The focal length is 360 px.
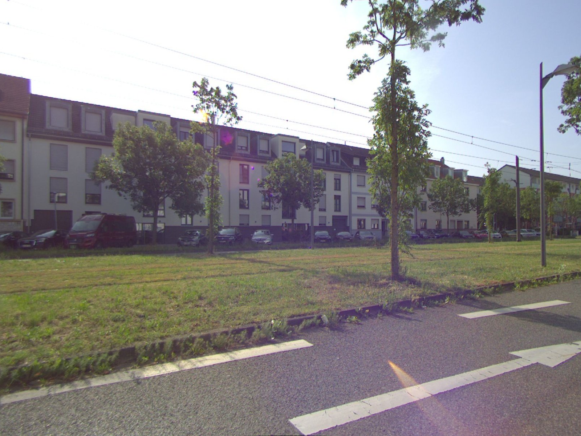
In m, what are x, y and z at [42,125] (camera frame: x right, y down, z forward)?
(-21.43, -7.68, 31.10)

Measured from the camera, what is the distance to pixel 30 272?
968 centimetres

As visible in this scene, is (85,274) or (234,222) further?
(234,222)

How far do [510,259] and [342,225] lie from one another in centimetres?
3902

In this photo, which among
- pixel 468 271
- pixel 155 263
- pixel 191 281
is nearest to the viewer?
pixel 191 281

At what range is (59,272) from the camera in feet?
31.4

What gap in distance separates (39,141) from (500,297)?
1404 inches

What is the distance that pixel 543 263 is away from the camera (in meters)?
11.0

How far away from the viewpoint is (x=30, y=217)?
1188 inches

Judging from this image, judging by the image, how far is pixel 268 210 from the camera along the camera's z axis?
142 ft

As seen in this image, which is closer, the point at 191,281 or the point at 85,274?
the point at 191,281

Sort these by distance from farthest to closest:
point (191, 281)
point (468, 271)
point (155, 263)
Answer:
point (155, 263)
point (468, 271)
point (191, 281)

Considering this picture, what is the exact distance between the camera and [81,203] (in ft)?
106

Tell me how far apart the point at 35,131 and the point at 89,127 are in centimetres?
430

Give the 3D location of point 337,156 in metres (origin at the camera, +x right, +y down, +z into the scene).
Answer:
(6.58, -8.26, 50.18)

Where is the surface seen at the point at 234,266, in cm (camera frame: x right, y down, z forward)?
(-164, 137, 1052)

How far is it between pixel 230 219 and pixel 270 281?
33.6 meters

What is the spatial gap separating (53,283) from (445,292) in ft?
26.2

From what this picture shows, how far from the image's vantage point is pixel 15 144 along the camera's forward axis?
29.8 meters

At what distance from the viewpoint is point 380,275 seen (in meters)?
7.96

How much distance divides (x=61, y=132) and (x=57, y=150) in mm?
1611

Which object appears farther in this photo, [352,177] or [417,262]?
[352,177]

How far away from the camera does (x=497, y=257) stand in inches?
512
